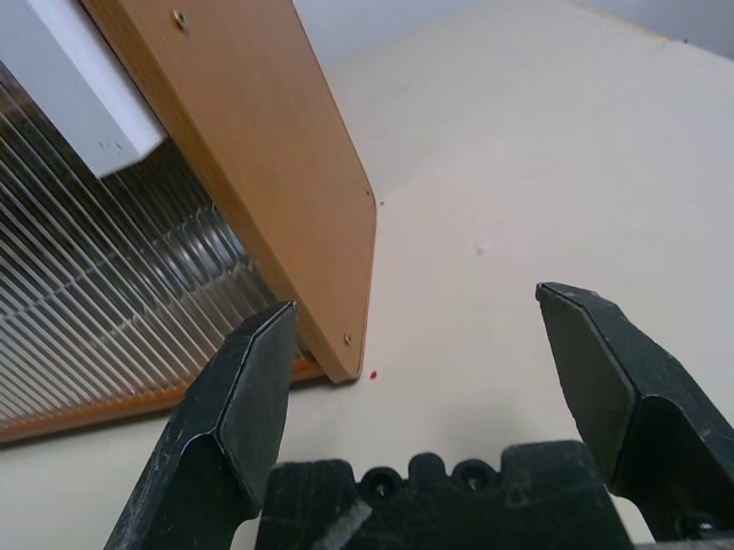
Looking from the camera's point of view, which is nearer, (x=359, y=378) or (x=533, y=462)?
(x=533, y=462)

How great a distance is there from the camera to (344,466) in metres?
0.064

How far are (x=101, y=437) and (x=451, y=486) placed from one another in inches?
9.21

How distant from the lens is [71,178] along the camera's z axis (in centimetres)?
14.6

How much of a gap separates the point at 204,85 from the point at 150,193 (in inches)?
1.56

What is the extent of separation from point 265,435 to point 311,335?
9.5 centimetres

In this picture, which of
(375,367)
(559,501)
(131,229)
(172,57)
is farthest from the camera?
(375,367)

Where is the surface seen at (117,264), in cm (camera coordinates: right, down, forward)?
(-9.3, -0.4, 17.1)

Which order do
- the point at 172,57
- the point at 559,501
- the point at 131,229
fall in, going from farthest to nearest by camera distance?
the point at 131,229, the point at 172,57, the point at 559,501

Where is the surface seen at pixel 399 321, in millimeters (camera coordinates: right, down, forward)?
(17, 22, 216)

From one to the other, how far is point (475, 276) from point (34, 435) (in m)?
0.254

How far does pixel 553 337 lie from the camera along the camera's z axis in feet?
0.327

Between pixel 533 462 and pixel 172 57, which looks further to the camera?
pixel 172 57

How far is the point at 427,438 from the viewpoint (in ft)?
0.520

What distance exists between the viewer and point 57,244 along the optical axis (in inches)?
6.49

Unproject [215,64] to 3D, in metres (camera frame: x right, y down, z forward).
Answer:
(-0.049, -0.069, 0.147)

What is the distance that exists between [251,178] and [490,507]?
12.7 cm

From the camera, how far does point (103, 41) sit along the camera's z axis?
117 mm

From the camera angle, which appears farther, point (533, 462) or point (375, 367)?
point (375, 367)

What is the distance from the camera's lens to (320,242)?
201mm

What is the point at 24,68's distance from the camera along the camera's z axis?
0.381ft

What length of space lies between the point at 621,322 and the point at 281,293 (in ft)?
0.375

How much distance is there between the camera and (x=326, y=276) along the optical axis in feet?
0.641
